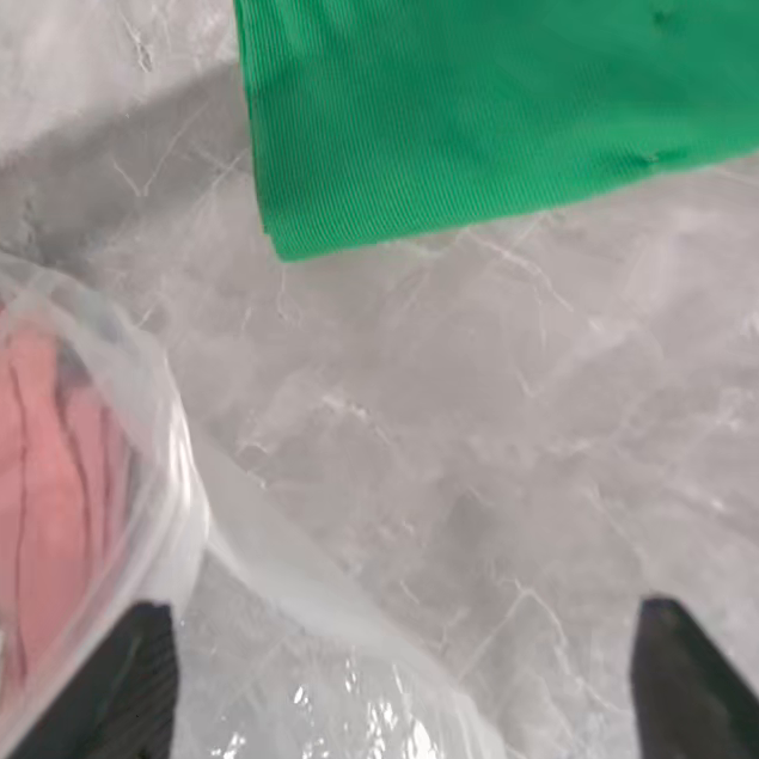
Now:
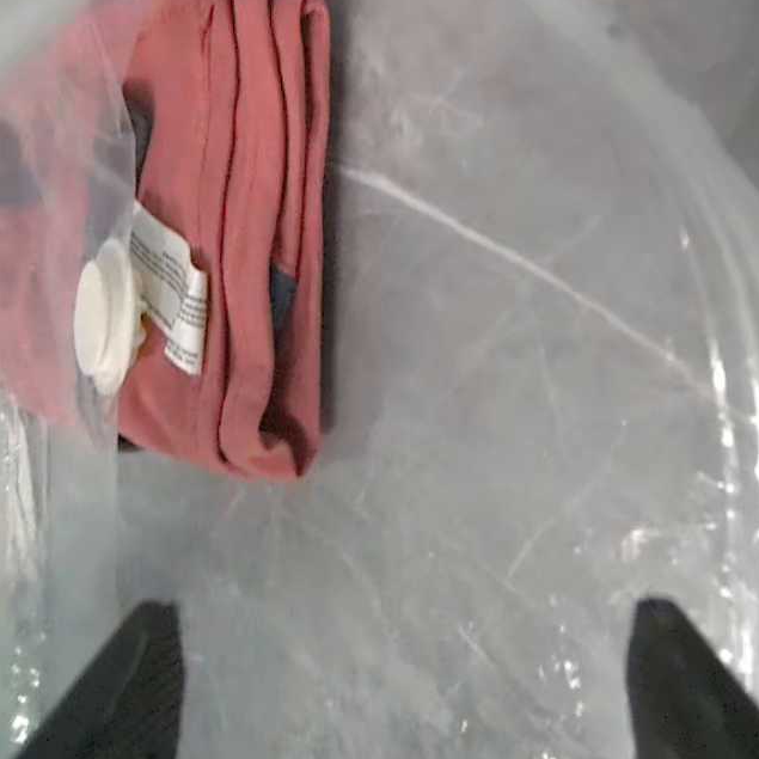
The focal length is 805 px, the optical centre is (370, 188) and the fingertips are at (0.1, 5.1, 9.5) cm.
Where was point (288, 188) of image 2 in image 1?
[90, 556]
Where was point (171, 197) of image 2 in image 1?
out of view
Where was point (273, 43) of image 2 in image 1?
[66, 429]
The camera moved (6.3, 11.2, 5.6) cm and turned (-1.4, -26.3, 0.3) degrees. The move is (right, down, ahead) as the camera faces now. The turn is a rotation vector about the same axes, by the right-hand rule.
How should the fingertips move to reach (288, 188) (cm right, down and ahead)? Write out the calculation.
In image 1: (90, 556)
Lens distortion: small, but non-square pixels can throw off triangulation
Estimated depth: about 26.3 cm
Right of the camera = (x - centre x) * depth / focal length = (288 - 370) * 26.3 / 805 = -2.7 cm
Down from the camera = (y - centre y) * depth / focal length = (188 - 188) * 26.3 / 805 = 0.0 cm
From the fingertips = (right, down, depth) - fingertips = (-2.7, 0.0, 26.3) - (0.1, 5.1, 9.5) = (-2.8, -5.1, 16.8) cm
Between the fingers? no
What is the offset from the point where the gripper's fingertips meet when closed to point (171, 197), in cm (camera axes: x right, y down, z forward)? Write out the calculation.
In image 1: out of view, so can't triangulate
Estimated depth: about 31.5 cm
Right of the camera = (x - centre x) * depth / focal length = (171 - 370) * 31.5 / 805 = -7.8 cm
Down from the camera = (y - centre y) * depth / focal length = (197 - 188) * 31.5 / 805 = 0.4 cm
From the fingertips = (right, down, depth) - fingertips = (-7.8, 0.4, 31.5) - (0.1, 5.1, 9.5) = (-7.9, -4.7, 22.0) cm
Between the fingers? no
